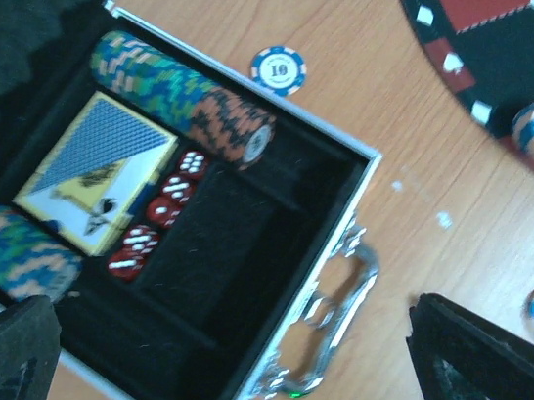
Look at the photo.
Reading the scene left to right like a line of text, which comes first, the dice located at <163, 210> or the chip located at <279, 68>? Answer in JSON.
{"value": "the dice"}

Placing a thin print of this photo face down on a lightbox and looking down through the paper, which side would the dice located at <163, 210> appear on: right or left? Answer in JSON.
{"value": "right"}

To drag a selection box from the center of the chip located at <279, 68> to the center of the dice located at <163, 210> in top-origin pixel coordinates, would the y displacement be negative or positive? Answer in JSON.
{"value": "positive"}

If a loop walks image rows from top to bottom, which of the dice located at <163, 210> or the chip located at <279, 68> does it hit last? Answer in JSON.
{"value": "the dice"}

